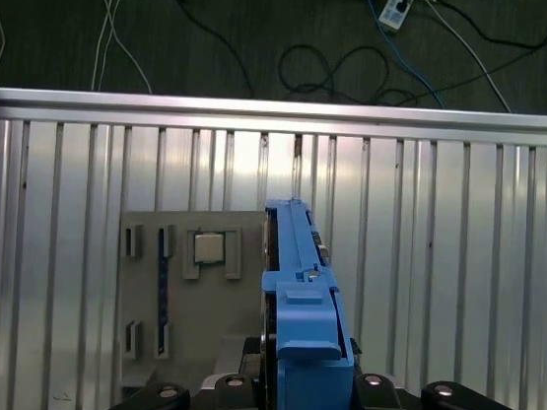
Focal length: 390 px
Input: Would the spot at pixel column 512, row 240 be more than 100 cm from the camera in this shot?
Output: no
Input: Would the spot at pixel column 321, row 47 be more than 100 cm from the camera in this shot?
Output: yes
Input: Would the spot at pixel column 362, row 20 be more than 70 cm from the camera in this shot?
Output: yes
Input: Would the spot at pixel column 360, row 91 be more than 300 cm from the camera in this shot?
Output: no
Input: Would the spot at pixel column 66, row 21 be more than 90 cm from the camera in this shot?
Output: yes
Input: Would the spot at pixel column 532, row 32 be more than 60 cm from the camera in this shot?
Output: yes
